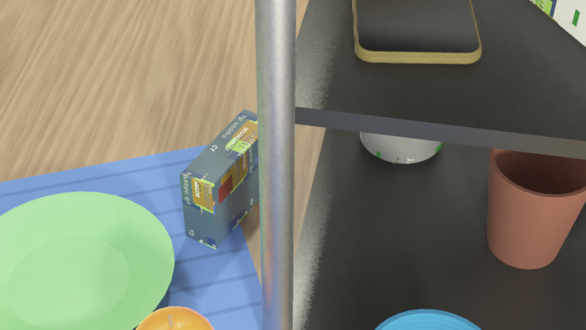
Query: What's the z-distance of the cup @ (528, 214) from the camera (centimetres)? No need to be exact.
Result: 64 cm.
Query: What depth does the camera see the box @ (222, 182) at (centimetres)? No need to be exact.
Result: About 68 cm.
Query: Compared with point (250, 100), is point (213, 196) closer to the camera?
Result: yes
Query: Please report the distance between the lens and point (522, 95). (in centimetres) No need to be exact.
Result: About 51 cm from the camera.
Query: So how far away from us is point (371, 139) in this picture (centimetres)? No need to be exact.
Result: It's about 77 cm away.
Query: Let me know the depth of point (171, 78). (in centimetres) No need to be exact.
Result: About 88 cm from the camera.
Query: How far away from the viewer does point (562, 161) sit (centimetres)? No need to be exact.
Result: 68 cm, roughly.
